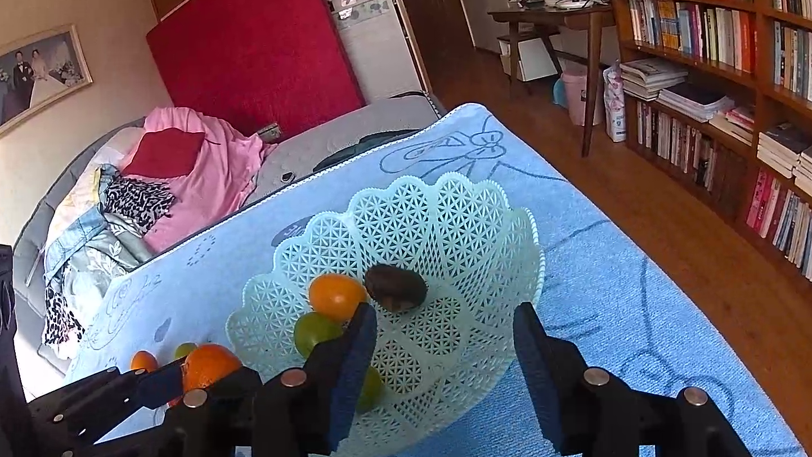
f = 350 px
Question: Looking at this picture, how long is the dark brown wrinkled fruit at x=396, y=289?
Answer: I make the dark brown wrinkled fruit at x=396, y=289 about 4.5 centimetres.

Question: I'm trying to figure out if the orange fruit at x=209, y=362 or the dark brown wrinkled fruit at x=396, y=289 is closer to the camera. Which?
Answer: The orange fruit is the nearer one.

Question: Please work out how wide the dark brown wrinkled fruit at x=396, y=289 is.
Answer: I'd say 3.0 centimetres.

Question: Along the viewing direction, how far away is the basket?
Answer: About 20.0 centimetres from the camera.

